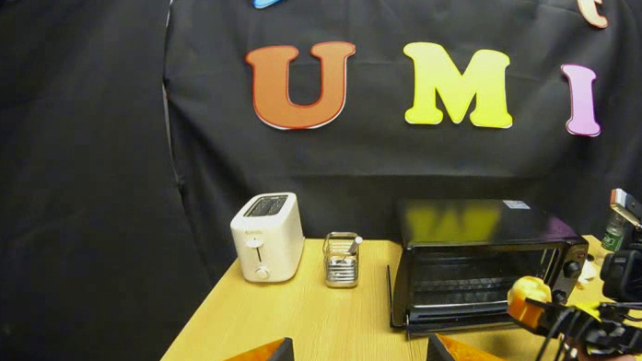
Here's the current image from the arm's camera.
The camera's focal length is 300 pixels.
Depth estimate for pixel x=498, y=298, please. Use mm. A rough figure will do. Leave out the unit.
Answer:
385
What's the length of the vector from pixel x=222, y=348 to pixel x=536, y=208, in mm? A rough figure will do. Leave out the unit.
Answer:
634
How far is pixel x=149, y=138 from where the picture was taken, in mm? A rough figure will do. Leave out the unit.
Answer:
709
need distance pixel x=534, y=154 to pixel x=228, y=293
Use mm. A rough figure will do. Leave out the unit.
Answer:
925
What depth would a depth sensor at the camera report for pixel x=536, y=208, in mm? A rough figure will do. Leave out the unit.
Answer:
451
